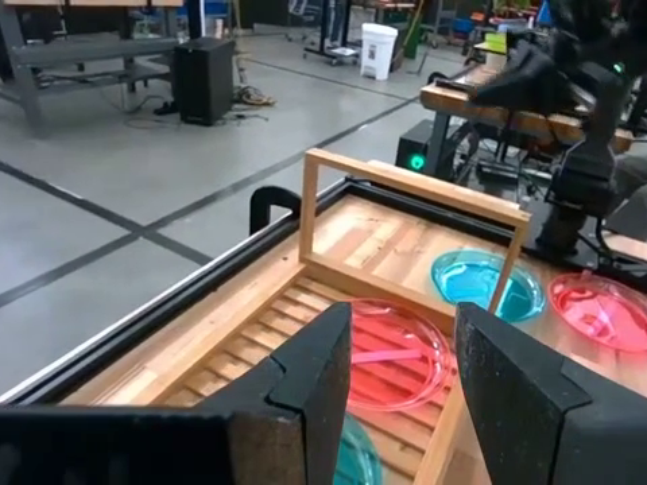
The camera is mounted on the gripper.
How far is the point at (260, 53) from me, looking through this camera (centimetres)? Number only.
570.4
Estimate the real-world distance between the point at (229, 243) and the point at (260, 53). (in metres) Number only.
4.293
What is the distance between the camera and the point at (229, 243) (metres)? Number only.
2.179
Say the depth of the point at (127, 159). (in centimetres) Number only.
292.3
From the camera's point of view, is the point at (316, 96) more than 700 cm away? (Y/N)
N
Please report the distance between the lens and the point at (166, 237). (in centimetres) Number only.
218.5
